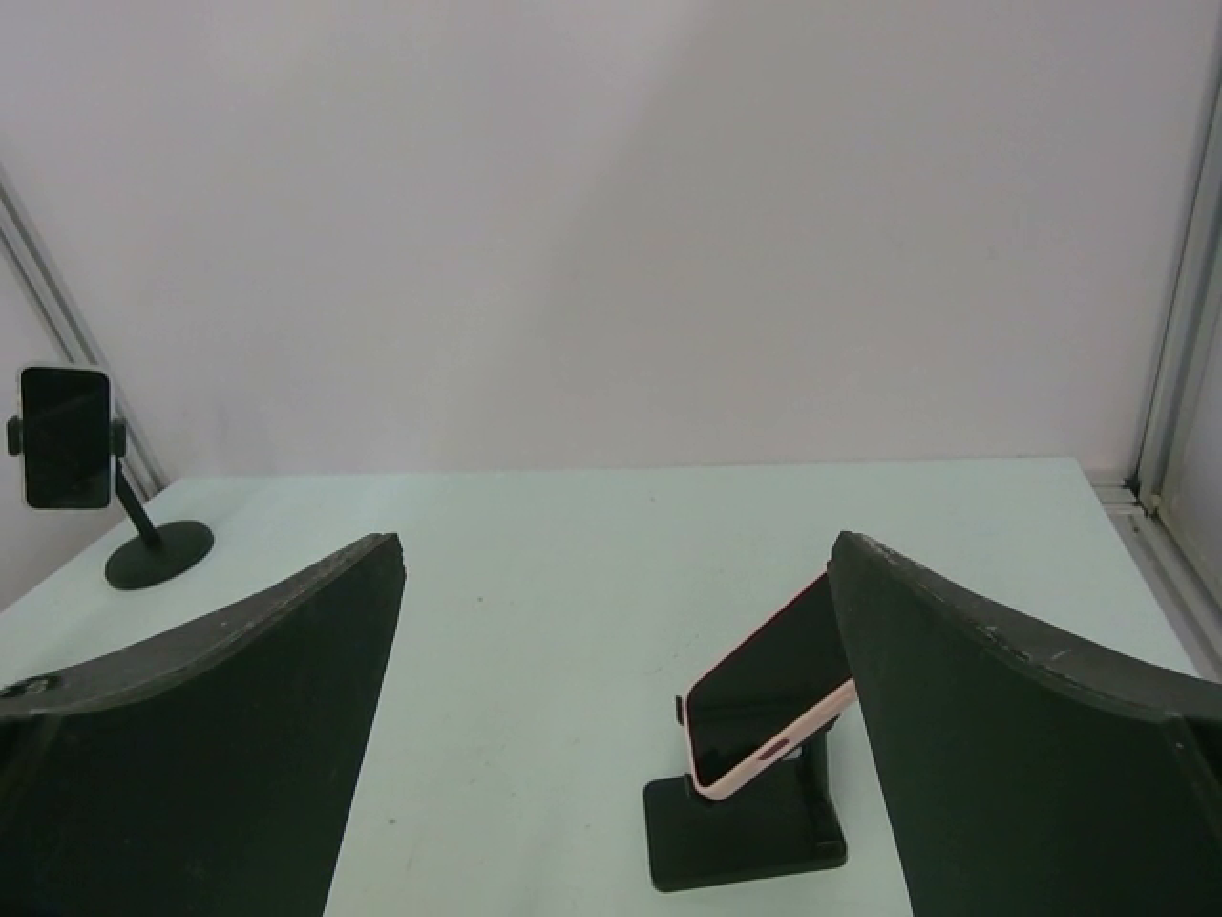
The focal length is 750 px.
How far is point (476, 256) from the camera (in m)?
0.760
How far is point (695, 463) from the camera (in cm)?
83.3
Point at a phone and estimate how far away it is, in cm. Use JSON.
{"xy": [783, 682], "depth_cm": 38.5}
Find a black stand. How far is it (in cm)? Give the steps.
Position in the image: (774, 830)
Edge pixels: (647, 824), (829, 798)
Apparent size = √((829 − 647)² + (824 − 798)²) = 184 px
Actual size ≈ 11.0 cm
Depth = focal length × actual size / apparent size = 750 × 11.0 / 184 = 44.8 cm
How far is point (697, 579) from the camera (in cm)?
65.1
